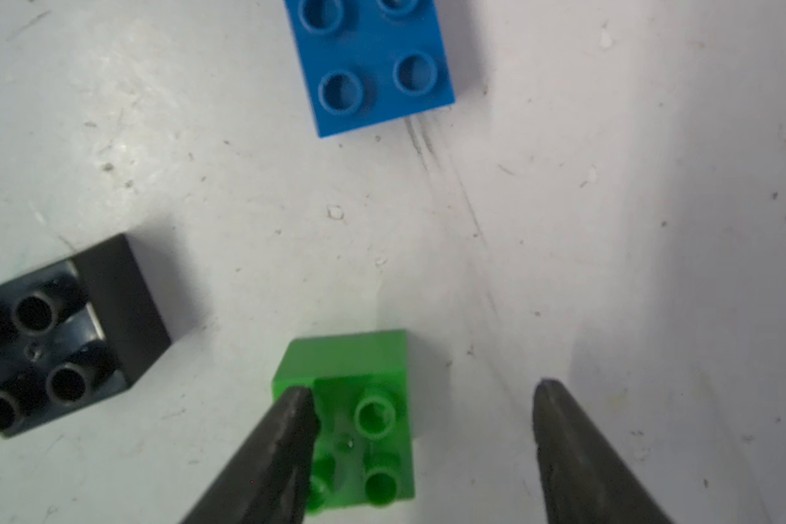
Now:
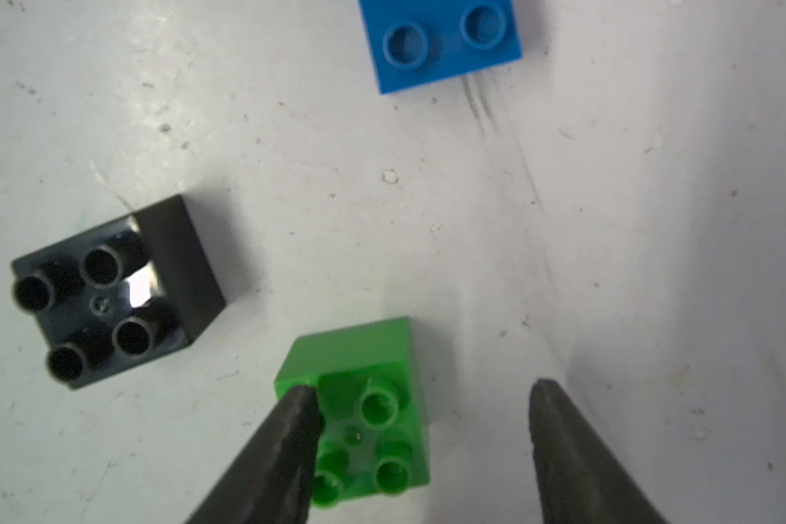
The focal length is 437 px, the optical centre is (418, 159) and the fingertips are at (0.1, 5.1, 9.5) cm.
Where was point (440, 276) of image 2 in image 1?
[387, 309]
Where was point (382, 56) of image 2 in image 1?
[318, 103]
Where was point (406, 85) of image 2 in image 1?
[343, 129]
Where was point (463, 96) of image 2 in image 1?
[406, 133]
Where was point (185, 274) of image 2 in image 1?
[126, 315]
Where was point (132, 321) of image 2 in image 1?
[67, 368]
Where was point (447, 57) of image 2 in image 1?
[382, 103]
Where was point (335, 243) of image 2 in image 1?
[281, 278]
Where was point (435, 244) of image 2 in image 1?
[381, 278]
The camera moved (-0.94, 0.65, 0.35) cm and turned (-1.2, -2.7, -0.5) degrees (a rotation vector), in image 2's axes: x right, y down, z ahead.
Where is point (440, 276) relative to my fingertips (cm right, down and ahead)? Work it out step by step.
Same point in image 1: (387, 309)
Lens distortion: small
With the camera's turn undone = (387, 309) rotated by (1.2, 2.7, 0.5) degrees = (407, 298)
Disparity in x = 407 - 440 = -33 px
Pixels from centre = 407 - 418 = -11 px
Depth = (focal length * move right - pixels from centre * move ahead) / disparity = (437 * (-0.94) - (-11) * 0.35) / (-33) = (-410.78 - (-3.85)) / (-33) = -406.93 / (-33) = 12.3 cm
Right of the camera: about 0.6 cm
Down from the camera: about 3.1 cm
From the fingertips = (right, down, depth) - fingertips = (0.6, 3.1, 12.3) - (0.1, 5.1, 9.5) = (0.5, -2.0, 2.8) cm
Is that point where the fingertips would close? no
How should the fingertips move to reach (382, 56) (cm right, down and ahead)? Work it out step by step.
Same point in image 1: (318, 103)
Lens distortion: small
With the camera's turn undone = (318, 103) rotated by (1.2, 2.7, 0.5) degrees = (340, 93)
Disparity in x = 340 - 382 = -42 px
Pixels from centre = 340 - 418 = -78 px
Depth = (focal length * move right - pixels from centre * move ahead) / disparity = (437 * (-0.94) - (-78) * 0.35) / (-42) = (-410.78 - (-27.3)) / (-42) = -383.48 / (-42) = 9.1 cm
Right of the camera: about -0.8 cm
Down from the camera: about -2.0 cm
From the fingertips = (right, down, depth) - fingertips = (-0.8, -2.0, 9.1) - (0.1, 5.1, 9.5) = (-0.9, -7.1, -0.4) cm
Is that point where the fingertips would close? no
